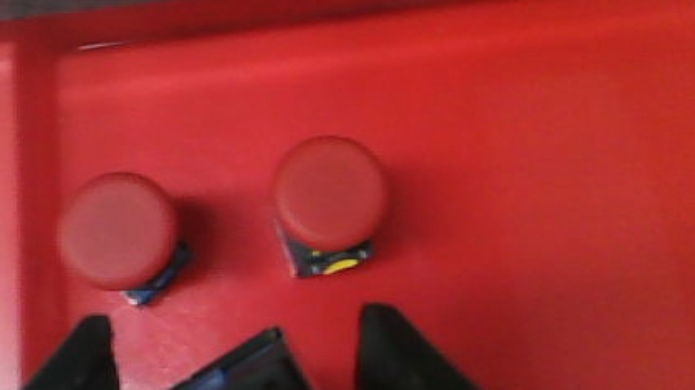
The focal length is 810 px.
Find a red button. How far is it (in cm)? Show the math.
Position in the image: (121, 222)
Endpoints: (87, 280), (153, 181)
Span in pixels = √((153 − 87)² + (280 − 181)²) = 119 px
Real span ≈ 3.7 cm
Distance = focal length × real span / span in pixels = 810 × 3.7 / 119 = 25.2 cm
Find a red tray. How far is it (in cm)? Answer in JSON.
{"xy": [558, 109], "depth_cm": 34.5}
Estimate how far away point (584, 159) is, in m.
0.338
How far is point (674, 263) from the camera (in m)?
0.325
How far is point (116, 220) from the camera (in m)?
0.259
